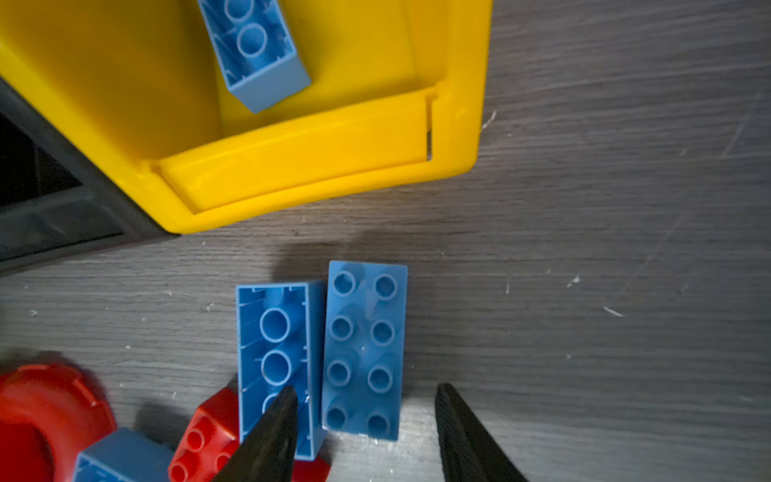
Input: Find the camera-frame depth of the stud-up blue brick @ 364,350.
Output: 10 centimeters.
